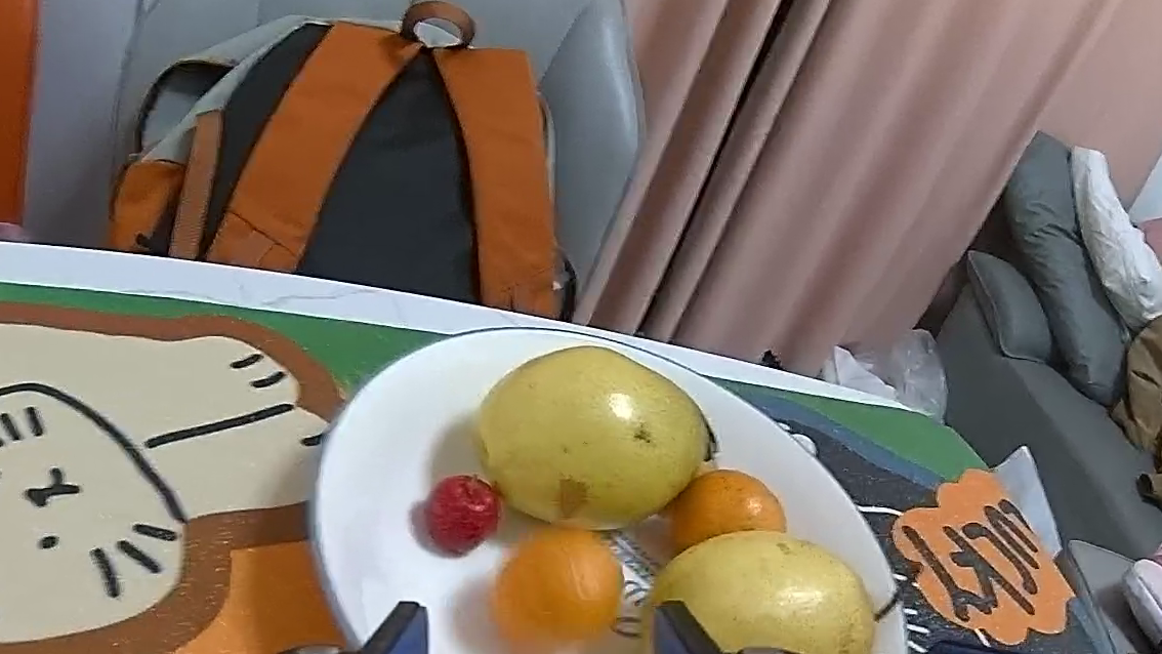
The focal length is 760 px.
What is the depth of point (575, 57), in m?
0.63
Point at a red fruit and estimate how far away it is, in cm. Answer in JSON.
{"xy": [462, 505], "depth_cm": 24.5}
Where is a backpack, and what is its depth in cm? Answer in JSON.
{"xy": [360, 154], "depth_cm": 54.1}
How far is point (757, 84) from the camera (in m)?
1.37
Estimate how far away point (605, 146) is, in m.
0.63
